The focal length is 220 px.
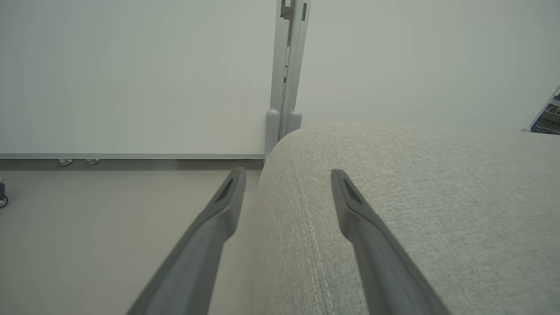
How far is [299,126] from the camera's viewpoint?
0.654 m

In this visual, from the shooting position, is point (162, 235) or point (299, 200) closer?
point (299, 200)

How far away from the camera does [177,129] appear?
0.623 m

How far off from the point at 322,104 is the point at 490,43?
51.1cm

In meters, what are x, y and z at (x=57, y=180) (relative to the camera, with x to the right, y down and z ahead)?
(-0.679, 0.073, 0.629)

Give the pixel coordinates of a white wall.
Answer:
(131,75)

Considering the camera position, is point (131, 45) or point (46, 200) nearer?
point (131, 45)

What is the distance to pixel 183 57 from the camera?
0.522 m

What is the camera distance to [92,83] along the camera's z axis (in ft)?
1.716

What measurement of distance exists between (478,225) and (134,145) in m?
0.760

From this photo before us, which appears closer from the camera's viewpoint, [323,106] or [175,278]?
[175,278]

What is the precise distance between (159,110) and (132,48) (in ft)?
0.514

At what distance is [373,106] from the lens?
65.8 centimetres

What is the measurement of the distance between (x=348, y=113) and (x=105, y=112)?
69.1 centimetres

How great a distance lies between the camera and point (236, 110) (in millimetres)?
617

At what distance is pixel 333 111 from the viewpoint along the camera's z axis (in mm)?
651

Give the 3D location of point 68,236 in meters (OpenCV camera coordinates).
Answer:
(-0.503, 0.191, 0.490)

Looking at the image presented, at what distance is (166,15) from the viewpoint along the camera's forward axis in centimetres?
46.9
